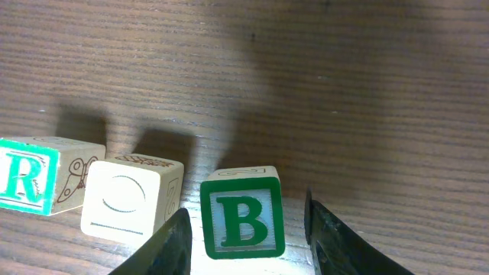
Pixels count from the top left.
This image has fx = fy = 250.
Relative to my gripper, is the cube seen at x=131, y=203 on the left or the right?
Left

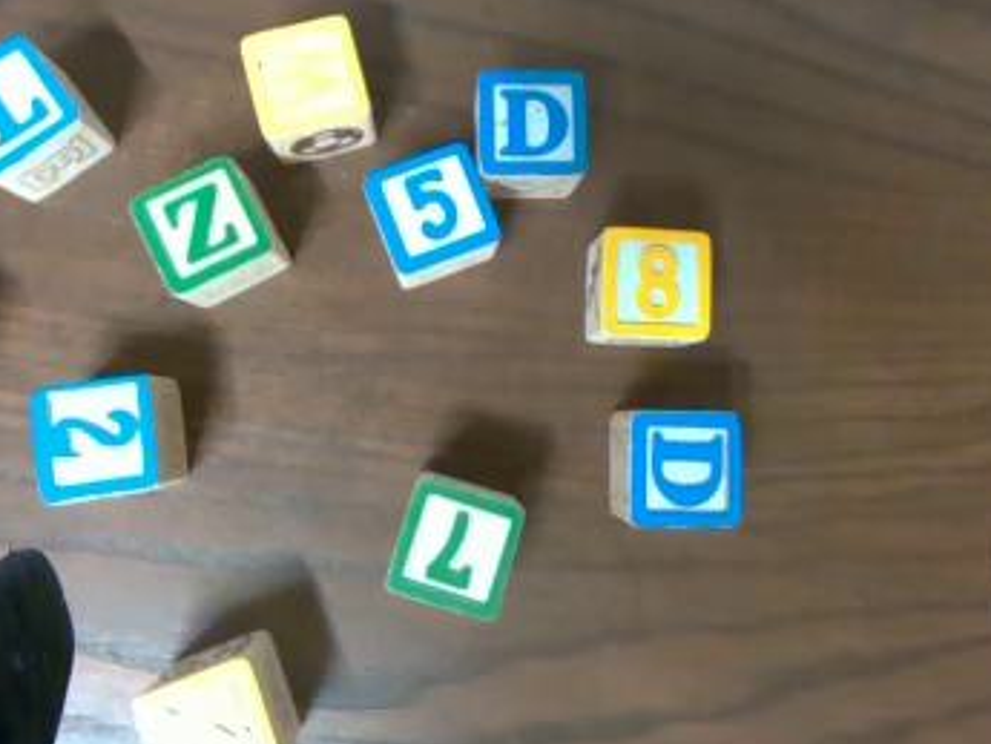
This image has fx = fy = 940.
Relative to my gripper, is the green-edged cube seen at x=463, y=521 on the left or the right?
Left

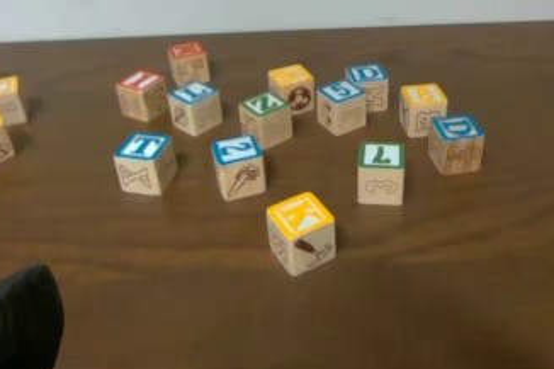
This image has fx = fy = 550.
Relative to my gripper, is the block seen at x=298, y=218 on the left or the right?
Left

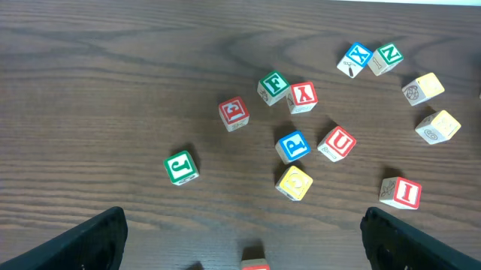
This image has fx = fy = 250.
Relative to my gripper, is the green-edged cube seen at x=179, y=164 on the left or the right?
Left

